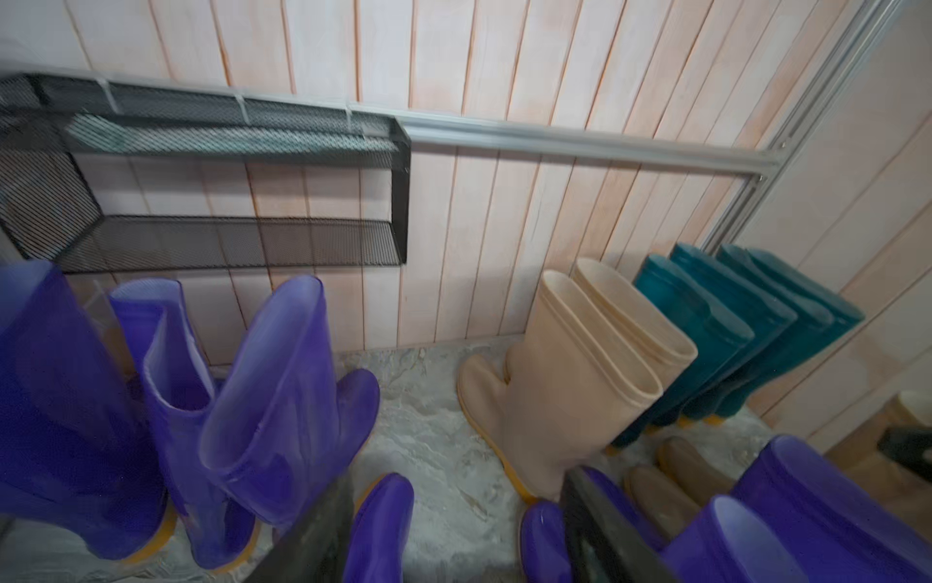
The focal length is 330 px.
**To push the beige boot at (584, 385) away from the purple rain boot at (289, 423), which side of the beige boot at (584, 385) does my hand go on, right or left, from the camera's view?
A) right B) left**
B

**Sliding the beige boot at (584, 385) away from the purple rain boot at (289, 423)? Push it right or left, as the camera sees it?
A) left B) right**
B

